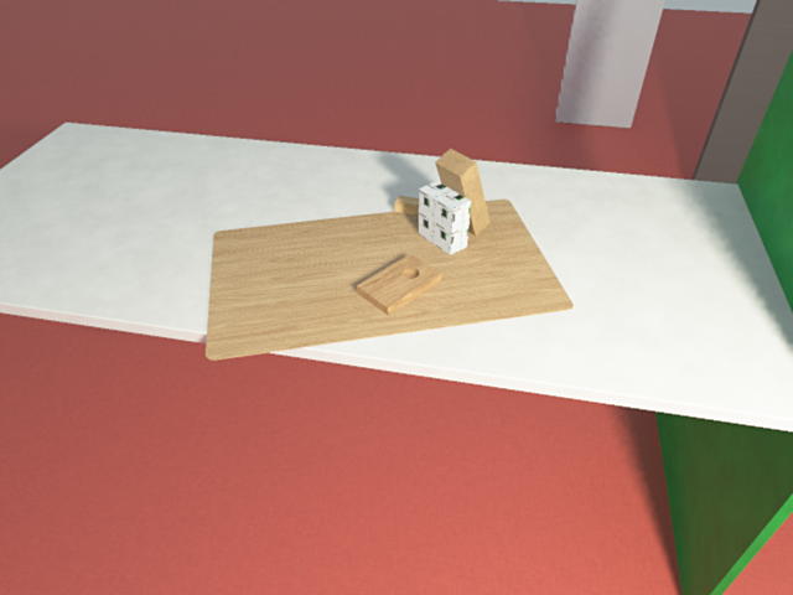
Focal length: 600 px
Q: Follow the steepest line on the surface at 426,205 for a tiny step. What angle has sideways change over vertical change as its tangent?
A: 0 degrees.
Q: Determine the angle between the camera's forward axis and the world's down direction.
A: 48 degrees.
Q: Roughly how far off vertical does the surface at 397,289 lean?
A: 90 degrees.
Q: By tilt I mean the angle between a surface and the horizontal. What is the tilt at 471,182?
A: 90 degrees.
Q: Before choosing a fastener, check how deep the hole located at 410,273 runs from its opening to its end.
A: 1.2 centimeters.
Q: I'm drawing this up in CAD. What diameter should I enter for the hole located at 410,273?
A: 3.2 centimeters.
